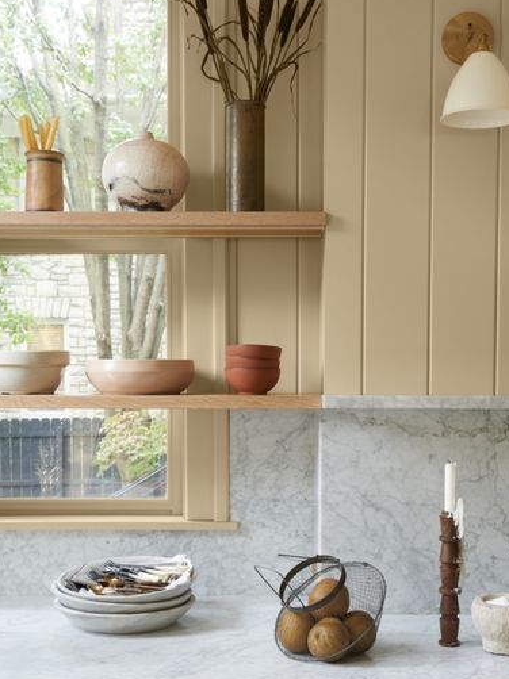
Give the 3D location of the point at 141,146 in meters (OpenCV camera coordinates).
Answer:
(-0.27, -0.46, 2.03)

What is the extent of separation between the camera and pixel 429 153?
6.56ft

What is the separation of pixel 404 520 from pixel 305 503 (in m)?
0.28

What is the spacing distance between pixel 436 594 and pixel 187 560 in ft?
2.04

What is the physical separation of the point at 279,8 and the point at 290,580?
1412 mm

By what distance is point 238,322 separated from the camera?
7.30ft

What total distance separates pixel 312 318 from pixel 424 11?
79 cm

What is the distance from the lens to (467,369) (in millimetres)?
2000

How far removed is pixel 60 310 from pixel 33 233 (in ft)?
0.77

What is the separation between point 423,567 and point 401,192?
3.01 ft

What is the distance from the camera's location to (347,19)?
1.99m

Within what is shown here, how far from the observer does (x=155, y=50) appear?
7.60 feet

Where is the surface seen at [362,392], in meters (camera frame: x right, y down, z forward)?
(0.26, 0.13, 2.01)

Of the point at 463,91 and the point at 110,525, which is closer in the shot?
the point at 463,91

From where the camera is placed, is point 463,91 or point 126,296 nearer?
point 463,91

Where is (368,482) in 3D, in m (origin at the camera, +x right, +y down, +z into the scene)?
(0.28, 0.35, 2.09)

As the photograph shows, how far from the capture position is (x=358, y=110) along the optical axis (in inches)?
78.7

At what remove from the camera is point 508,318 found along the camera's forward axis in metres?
2.00

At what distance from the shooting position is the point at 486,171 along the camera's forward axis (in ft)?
6.55

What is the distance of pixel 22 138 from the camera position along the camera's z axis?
2324 mm
